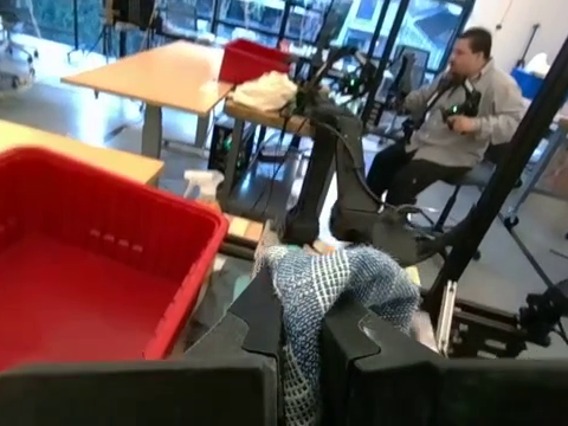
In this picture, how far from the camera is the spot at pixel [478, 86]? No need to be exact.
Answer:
~1945 millimeters
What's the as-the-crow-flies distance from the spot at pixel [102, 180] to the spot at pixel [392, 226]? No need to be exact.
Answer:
~538 millimeters
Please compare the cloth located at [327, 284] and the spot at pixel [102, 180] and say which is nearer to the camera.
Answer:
the cloth located at [327, 284]
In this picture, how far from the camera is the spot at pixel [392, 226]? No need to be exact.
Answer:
~568 millimeters
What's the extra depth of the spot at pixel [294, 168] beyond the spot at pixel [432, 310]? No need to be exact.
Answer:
~2043 millimeters
